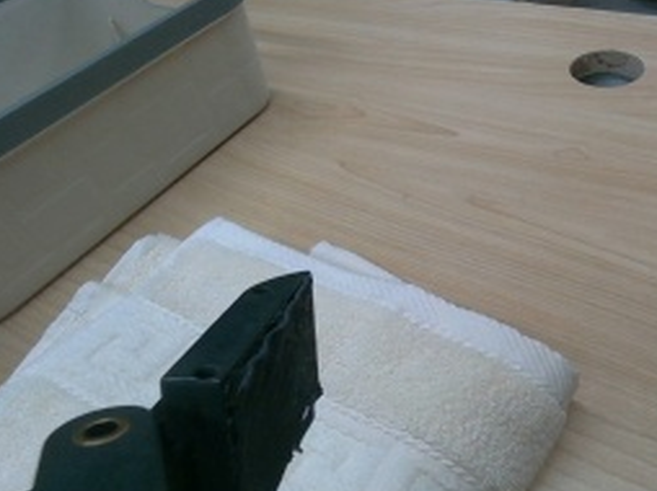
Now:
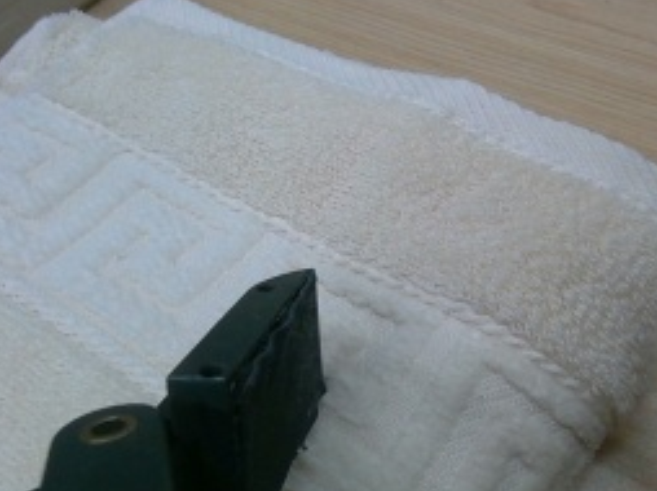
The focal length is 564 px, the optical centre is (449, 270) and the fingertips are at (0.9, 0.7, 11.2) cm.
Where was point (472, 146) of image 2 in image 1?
[414, 331]
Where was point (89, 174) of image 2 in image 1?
[176, 351]
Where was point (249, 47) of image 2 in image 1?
[277, 262]
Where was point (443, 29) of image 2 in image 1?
[407, 222]
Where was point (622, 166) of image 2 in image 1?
[506, 341]
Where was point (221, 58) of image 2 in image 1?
[259, 271]
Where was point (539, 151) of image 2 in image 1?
[456, 333]
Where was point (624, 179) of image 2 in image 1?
[507, 350]
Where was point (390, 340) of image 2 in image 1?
[363, 455]
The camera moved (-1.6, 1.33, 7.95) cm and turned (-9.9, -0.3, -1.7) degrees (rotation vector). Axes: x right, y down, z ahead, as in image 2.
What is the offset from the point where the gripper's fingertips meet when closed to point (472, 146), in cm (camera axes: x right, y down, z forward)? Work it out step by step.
Same point in image 1: (414, 331)
Lens distortion: small
Corrected for the turn = (414, 331) rotated by (9.9, 0.3, 1.7) degrees = (417, 232)
Shift in y = 232 − 146 = 86 px
Pixels from centre = 232 − 270 = -38 px
Depth = (focal length × move down − pixels from centre × move ahead) ÷ shift = (564 × 1.33 − (-38) × 7.95) ÷ 86 = (750.12 − (-302.1)) ÷ 86 = 1052.22 ÷ 86 = 12.2 cm
Right of the camera = (x − centre x) × depth ÷ focal length = (472 − 449) × 12.2 ÷ 564 = 0.5 cm
Down from the camera = (y − centre y) × depth ÷ focal length = (146 − 270) × 12.2 ÷ 564 = -2.7 cm
Offset = (right, down, depth) − fingertips = (0.5, -2.7, 12.2) − (0.9, 0.7, 11.2) = (-0.4, -3.4, 1.0) cm
If I closed now, would that point be between the fingertips? no
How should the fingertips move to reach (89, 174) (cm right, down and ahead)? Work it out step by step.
Same point in image 1: (176, 351)
Lens distortion: small
Corrected for the turn = (176, 351) rotated by (9.9, 0.3, 1.7) degrees = (181, 245)
Shift in x = 181 − 89 = 92 px
Pixels from centre = 181 − 449 = -268 px
Depth = (focal length × move right − pixels from centre × move ahead) ÷ shift = (564 × (-1.6) − (-268) × 7.95) ÷ 92 = (-902.4 − (-2130.6)) ÷ 92 = 1228.2 ÷ 92 = 13.3 cm
Right of the camera = (x − centre x) × depth ÷ focal length = (89 − 449) × 13.3 ÷ 564 = -8.5 cm
Down from the camera = (y − centre y) × depth ÷ focal length = (174 − 270) × 13.3 ÷ 564 = -2.3 cm
Offset = (right, down, depth) − fingertips = (-8.5, -2.3, 13.3) − (0.9, 0.7, 11.2) = (-9.4, -3.0, 2.1) cm
If I closed now, would that point be between the fingertips? no
